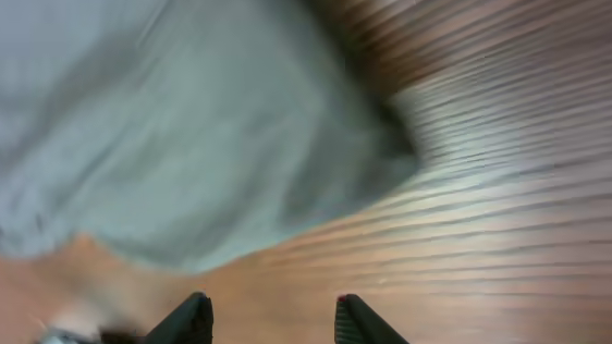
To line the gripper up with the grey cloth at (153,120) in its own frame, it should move 6.8 centimeters left and 2.0 centimeters up.
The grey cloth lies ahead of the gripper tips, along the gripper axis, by 12.3 centimeters.
